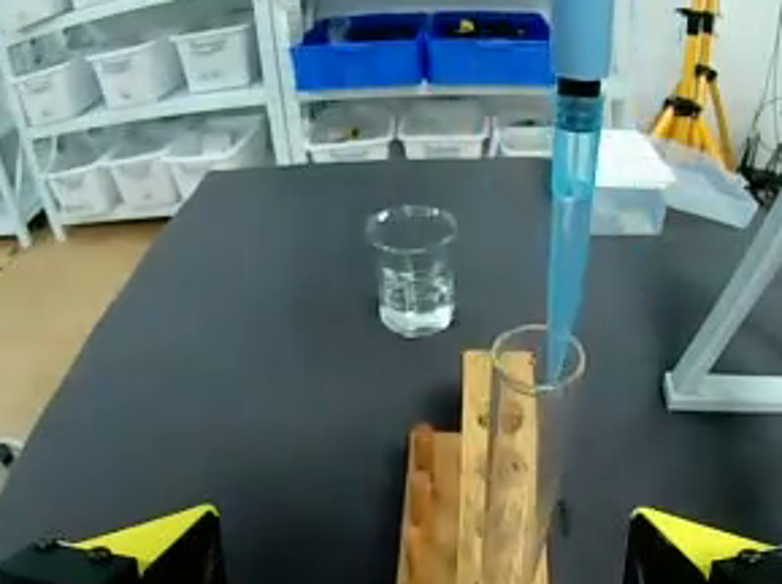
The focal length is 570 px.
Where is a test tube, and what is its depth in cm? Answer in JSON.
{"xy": [539, 460], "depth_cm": 13.5}
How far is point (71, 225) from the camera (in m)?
2.235
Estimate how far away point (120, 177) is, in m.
1.930
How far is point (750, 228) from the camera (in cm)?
55.3
